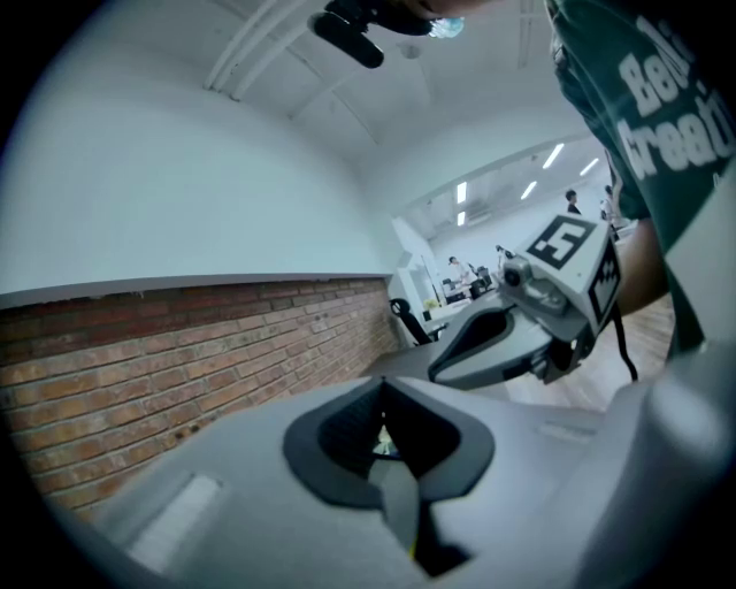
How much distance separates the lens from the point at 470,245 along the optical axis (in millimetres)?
5199

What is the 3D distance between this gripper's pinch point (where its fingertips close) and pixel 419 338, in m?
1.499

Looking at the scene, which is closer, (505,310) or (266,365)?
(505,310)

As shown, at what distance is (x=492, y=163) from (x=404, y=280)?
1.657 meters

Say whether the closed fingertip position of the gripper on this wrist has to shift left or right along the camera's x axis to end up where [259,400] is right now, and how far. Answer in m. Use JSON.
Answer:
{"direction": "left", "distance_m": 0.472}

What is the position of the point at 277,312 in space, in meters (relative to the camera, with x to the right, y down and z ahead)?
(-0.477, 0.095, 0.771)

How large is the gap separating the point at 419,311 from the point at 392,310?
0.516 metres

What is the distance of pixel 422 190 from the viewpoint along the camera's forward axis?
5.835 feet

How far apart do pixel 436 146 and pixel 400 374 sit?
7.650ft

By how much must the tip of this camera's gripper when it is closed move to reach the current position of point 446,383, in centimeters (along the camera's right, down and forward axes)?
(5.1, 2.3, 2.0)

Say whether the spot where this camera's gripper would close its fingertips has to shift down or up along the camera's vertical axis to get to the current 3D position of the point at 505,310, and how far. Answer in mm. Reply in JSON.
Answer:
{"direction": "up", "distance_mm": 37}

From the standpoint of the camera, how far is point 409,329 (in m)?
1.564

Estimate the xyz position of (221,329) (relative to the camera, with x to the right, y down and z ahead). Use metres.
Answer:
(-0.592, 0.141, 0.527)

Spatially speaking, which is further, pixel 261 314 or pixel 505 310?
pixel 261 314

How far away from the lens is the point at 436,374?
0.458 ft

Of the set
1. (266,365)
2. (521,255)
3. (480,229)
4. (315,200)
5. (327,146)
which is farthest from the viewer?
(480,229)

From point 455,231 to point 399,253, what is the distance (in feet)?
14.998

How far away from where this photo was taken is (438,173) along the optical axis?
5.449ft

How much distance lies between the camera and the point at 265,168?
30.67 inches

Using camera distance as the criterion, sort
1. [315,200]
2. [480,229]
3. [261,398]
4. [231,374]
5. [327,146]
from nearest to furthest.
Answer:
1. [231,374]
2. [261,398]
3. [315,200]
4. [327,146]
5. [480,229]

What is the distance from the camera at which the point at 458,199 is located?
12.268 ft

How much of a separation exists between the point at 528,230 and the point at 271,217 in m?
6.626

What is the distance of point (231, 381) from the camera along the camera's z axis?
1.615 feet

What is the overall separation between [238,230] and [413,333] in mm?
1470

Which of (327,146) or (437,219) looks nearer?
(327,146)

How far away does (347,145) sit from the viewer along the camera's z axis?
1.806 meters

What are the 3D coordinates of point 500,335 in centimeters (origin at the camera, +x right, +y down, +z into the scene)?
(10.7, 3.7, 12.8)
